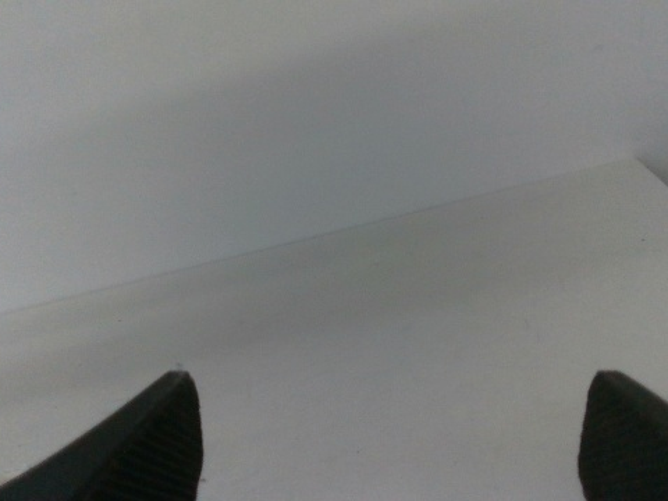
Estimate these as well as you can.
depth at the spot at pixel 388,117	24.2 inches
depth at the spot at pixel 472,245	22.2 inches
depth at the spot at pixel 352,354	18.6 inches
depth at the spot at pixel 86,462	3.3 inches
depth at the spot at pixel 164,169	25.7 inches
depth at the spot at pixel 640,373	14.4 inches
